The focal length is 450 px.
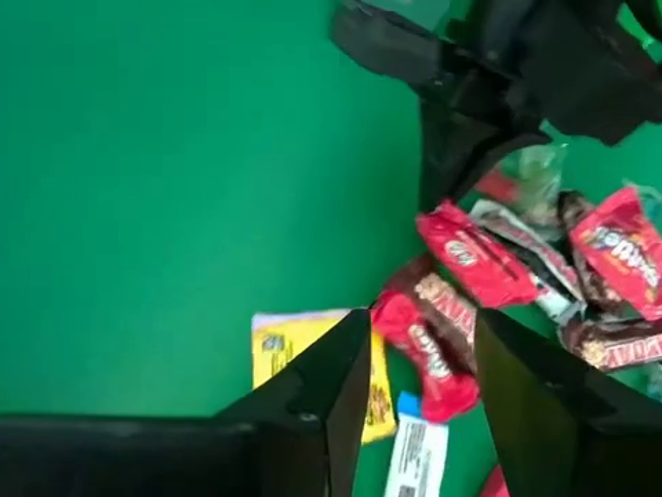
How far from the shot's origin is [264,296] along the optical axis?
26.8 centimetres

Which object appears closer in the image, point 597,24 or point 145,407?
point 597,24

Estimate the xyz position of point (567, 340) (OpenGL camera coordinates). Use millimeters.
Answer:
(152, -59, -274)

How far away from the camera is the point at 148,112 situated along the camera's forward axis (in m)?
0.30

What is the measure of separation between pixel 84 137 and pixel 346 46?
0.596 ft

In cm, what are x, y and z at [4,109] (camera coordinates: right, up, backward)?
(-19.6, 8.3, -28.3)

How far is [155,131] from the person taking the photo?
294mm

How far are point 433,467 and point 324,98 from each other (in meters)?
0.25

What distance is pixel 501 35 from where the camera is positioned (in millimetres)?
201

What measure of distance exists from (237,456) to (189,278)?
0.787 ft

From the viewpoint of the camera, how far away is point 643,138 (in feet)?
1.20

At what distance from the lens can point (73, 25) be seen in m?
0.31

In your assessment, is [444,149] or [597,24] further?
[444,149]

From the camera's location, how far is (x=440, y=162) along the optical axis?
0.827ft

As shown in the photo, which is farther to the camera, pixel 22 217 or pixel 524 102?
pixel 22 217

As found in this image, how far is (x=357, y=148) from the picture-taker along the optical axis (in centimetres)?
31.4

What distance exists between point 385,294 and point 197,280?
10.9 cm

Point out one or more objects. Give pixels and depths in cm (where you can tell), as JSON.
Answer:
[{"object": "red candy", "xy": [428, 354], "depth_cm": 24.8}, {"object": "yellow sweet", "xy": [298, 347]}]
